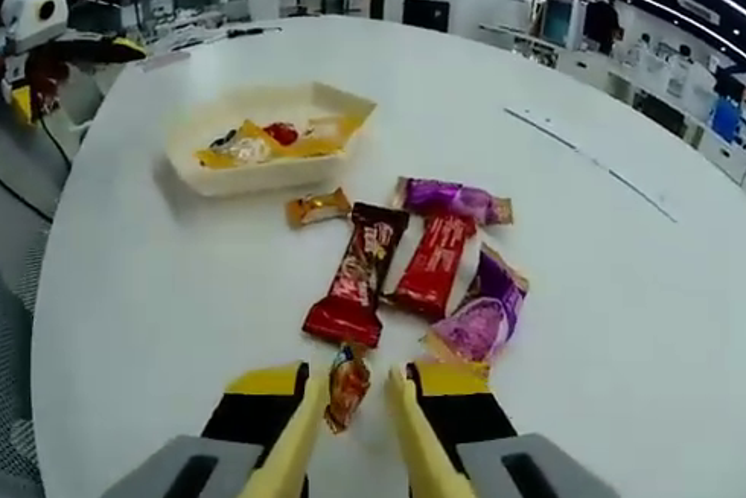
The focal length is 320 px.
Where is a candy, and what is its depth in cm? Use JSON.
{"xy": [424, 197], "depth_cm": 22.1}
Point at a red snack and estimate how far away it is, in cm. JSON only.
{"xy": [343, 316], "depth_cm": 15.3}
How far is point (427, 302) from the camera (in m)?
0.16
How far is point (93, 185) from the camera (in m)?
0.25
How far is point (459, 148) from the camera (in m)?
0.31
